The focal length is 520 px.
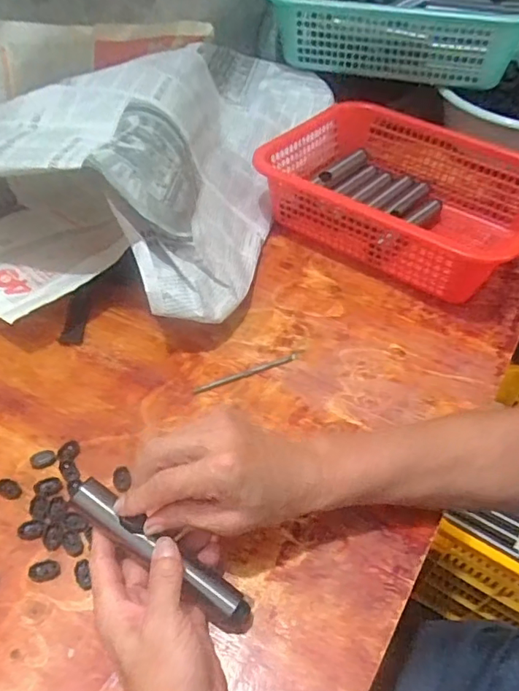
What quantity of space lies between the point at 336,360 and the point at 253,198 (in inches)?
10.98

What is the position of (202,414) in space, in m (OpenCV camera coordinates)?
(-0.055, 0.073, 0.507)

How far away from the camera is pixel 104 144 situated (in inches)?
21.05

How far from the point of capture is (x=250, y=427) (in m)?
0.372

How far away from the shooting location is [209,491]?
32.8 cm

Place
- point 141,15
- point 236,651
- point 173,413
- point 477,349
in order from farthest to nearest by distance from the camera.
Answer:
point 141,15 → point 477,349 → point 173,413 → point 236,651

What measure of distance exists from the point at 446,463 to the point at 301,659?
179 millimetres

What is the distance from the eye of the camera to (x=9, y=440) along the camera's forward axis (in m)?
0.479

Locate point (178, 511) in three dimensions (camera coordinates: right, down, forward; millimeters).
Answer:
(-55, 117, 345)

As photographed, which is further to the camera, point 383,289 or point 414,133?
point 414,133

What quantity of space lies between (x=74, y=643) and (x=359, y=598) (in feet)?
0.699

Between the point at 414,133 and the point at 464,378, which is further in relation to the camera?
the point at 414,133

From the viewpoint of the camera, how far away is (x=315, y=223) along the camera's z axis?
27.20 inches

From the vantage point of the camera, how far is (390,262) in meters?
0.645

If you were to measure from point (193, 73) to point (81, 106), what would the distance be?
0.196 metres

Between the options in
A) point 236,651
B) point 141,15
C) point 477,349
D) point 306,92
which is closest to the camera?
point 236,651

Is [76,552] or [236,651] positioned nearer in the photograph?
[236,651]

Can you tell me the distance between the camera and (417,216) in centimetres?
70.8

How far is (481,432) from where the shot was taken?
39.9cm

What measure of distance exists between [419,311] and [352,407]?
0.172m

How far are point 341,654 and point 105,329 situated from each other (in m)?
0.409

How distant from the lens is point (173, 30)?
78.3cm

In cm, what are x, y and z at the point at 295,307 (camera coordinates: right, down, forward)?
(4.3, -3.7, 62.1)
